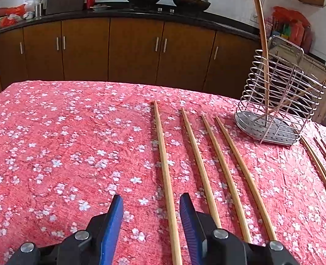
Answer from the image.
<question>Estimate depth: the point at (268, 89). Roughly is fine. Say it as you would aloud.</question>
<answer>ten inches</answer>
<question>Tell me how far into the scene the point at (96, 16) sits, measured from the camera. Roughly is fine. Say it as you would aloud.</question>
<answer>forty-three inches</answer>
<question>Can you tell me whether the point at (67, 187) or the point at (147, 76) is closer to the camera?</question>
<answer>the point at (67, 187)</answer>
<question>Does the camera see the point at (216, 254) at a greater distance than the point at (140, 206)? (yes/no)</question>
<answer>no</answer>
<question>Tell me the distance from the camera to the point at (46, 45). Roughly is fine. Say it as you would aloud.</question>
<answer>forty-five inches</answer>
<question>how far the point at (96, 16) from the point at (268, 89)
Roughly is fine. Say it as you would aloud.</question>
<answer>fifty inches</answer>
